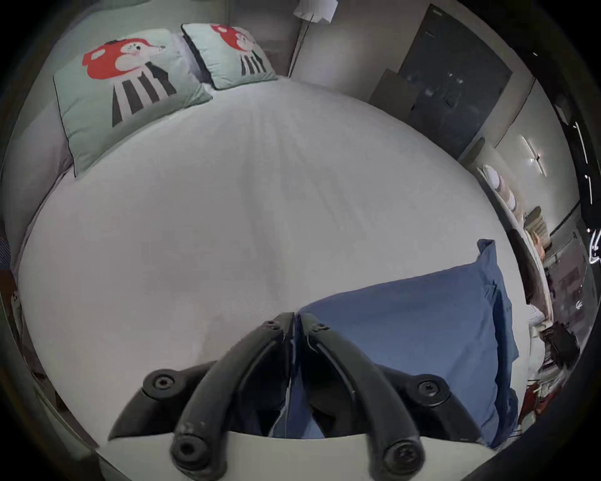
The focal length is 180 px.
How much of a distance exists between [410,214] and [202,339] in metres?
0.34

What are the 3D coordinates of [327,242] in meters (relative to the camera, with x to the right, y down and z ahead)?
(0.029, 0.002, 0.198)

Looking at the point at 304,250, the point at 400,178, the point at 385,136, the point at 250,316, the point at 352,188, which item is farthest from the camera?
the point at 385,136

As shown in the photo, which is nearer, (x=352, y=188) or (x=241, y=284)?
(x=241, y=284)

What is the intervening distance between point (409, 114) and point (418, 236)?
1.68 meters

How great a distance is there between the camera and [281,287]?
159mm

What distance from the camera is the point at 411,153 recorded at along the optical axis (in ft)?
1.56

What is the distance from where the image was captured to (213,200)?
19.2 cm

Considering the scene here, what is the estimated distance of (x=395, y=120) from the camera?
2.492 ft

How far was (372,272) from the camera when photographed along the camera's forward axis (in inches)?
7.48

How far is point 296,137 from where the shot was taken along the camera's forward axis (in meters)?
0.31

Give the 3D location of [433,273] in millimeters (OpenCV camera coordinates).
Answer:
(191, 48, 210)

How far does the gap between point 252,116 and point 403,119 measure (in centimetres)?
159.6

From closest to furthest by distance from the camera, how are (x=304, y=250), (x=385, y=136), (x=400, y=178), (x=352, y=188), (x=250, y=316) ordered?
(x=250, y=316)
(x=304, y=250)
(x=352, y=188)
(x=400, y=178)
(x=385, y=136)

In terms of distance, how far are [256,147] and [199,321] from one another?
10.40 inches

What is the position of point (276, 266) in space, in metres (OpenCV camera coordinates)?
(-0.023, 0.025, 0.169)

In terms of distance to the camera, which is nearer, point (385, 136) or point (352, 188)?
point (352, 188)

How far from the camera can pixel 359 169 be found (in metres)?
0.30

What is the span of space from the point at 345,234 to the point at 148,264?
0.22 m

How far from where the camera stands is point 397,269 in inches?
7.90

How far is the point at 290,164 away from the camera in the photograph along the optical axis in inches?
10.15

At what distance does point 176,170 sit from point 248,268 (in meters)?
0.19

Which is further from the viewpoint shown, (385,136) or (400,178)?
(385,136)
